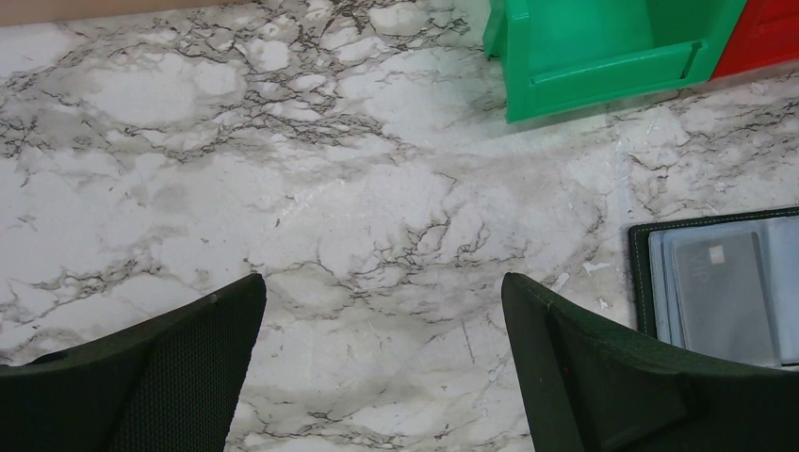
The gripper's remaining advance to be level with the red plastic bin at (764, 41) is 141 millimeters.
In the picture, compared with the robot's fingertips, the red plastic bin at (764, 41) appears higher.
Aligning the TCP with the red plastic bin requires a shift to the right.
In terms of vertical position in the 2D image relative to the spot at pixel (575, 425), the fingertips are further up.
